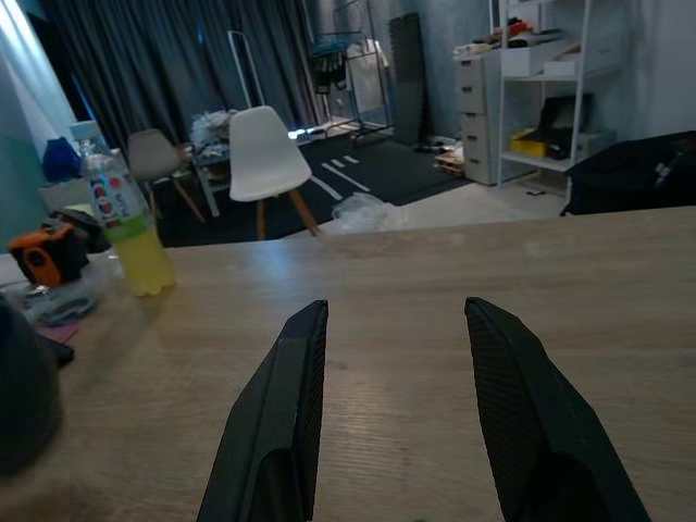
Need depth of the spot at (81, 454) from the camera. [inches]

12.5

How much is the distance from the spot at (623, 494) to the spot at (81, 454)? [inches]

14.3

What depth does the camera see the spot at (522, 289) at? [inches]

14.9

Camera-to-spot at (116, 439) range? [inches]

12.8

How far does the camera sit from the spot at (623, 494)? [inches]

2.4

